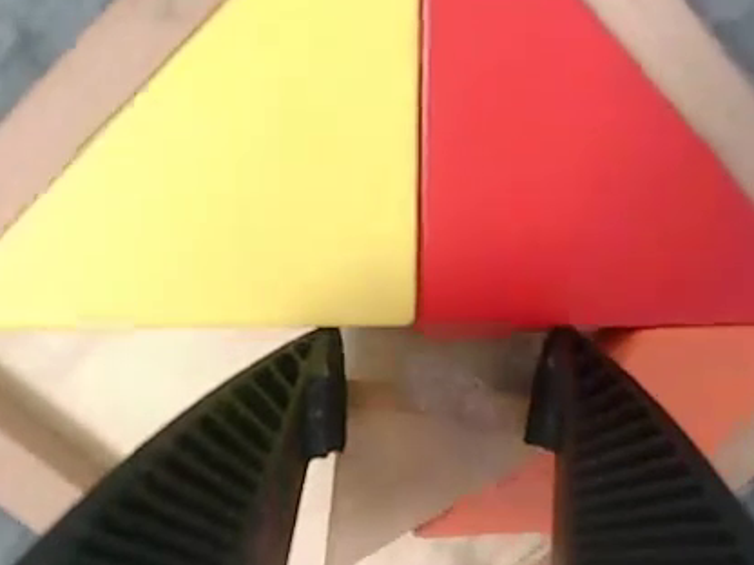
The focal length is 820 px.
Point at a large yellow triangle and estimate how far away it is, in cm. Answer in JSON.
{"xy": [243, 196], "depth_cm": 11.7}
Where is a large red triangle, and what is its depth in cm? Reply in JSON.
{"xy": [579, 205], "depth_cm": 12.3}
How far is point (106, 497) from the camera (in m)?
0.089
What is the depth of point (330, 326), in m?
0.126
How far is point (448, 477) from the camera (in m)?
0.135
